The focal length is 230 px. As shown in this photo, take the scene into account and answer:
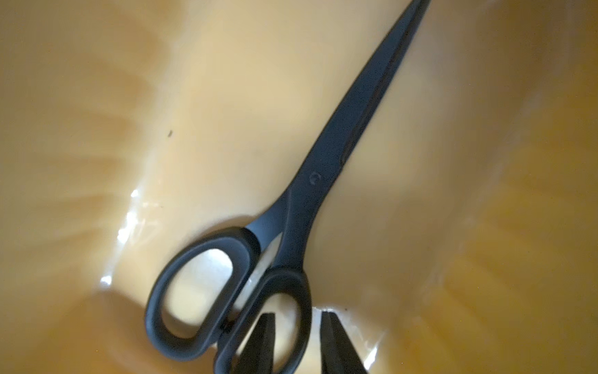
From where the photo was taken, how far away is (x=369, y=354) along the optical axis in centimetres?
10.8

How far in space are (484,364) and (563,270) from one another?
0.118 feet

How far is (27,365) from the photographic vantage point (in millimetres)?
83

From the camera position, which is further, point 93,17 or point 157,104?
point 157,104

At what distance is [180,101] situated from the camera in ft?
0.32

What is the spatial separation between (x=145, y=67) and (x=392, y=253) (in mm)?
121

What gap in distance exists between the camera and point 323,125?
95 millimetres

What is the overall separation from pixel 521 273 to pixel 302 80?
0.10 meters

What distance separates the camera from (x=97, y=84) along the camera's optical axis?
0.07 m

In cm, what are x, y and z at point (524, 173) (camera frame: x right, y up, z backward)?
(8.5, 0.5, -8.7)

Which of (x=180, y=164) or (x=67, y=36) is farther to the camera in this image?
(x=180, y=164)

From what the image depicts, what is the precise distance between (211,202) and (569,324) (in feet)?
0.39

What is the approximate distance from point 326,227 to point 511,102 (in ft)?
0.28

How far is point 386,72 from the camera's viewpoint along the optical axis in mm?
88

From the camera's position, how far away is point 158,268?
10.6cm

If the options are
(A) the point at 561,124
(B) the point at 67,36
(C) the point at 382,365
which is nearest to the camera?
(B) the point at 67,36

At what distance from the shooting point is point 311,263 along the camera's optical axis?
0.337 feet

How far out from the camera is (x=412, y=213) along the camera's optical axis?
97mm

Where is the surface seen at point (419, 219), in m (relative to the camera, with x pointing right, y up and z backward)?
(0.051, -0.013, -0.098)

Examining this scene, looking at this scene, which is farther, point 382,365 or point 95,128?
point 382,365

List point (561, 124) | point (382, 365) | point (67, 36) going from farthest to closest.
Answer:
point (382, 365) → point (561, 124) → point (67, 36)

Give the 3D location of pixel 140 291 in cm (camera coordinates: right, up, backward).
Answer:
(-7.5, -4.6, -10.8)
